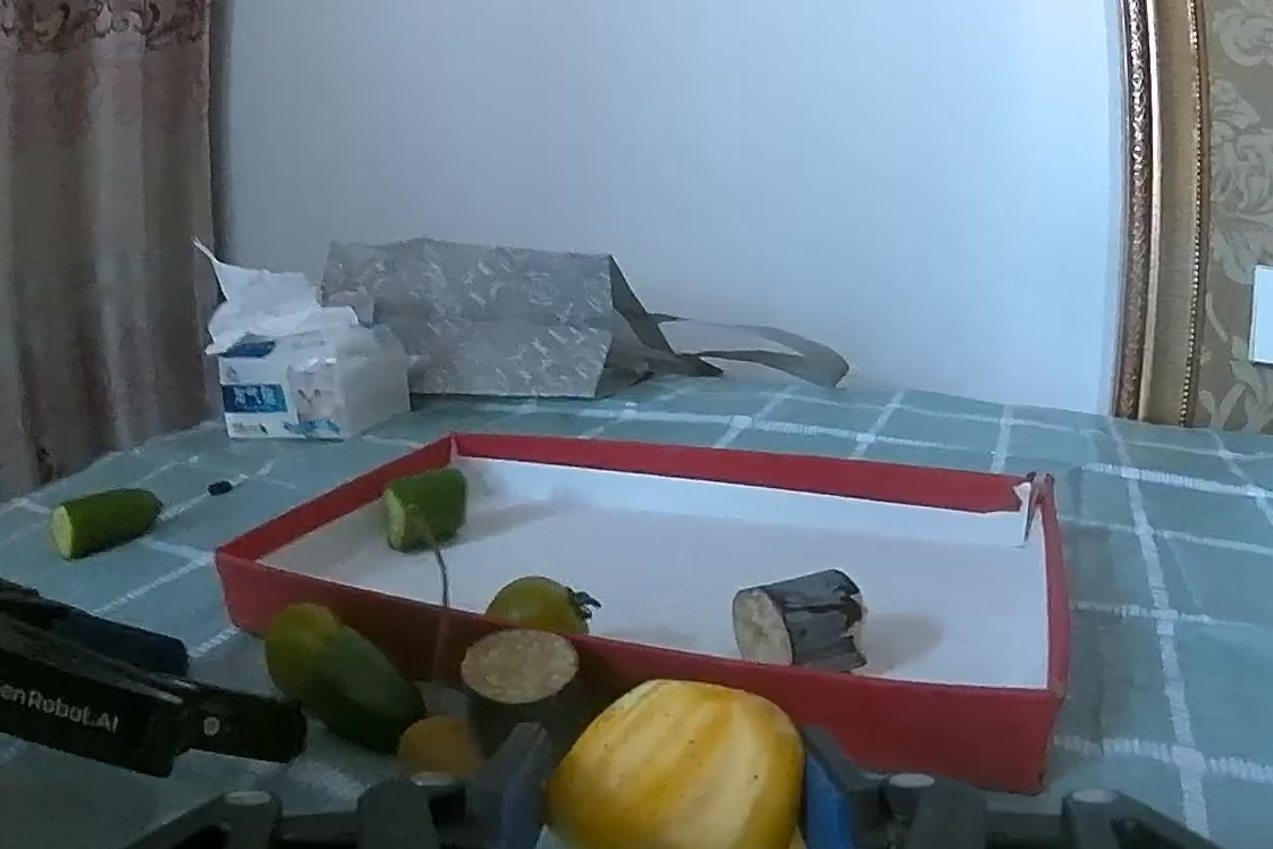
Which image direction, left or right, takes a centred tool toward the small red box near (955, 561)?
=> right
If you nudge a selection box from the green chunk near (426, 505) to the yellow peeled fruit near (679, 787) on this image using arrow keys, do you press left or right?
=> right
If I tell someone to run a cable straight from the camera to one object, which needs less cable, the yellow peeled fruit near (679, 787) or the cut stub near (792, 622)?
=> the yellow peeled fruit
Which would a vertical shutter slit moving right-to-left across the frame expose last, the cut stub or the green chunk?
=> the green chunk
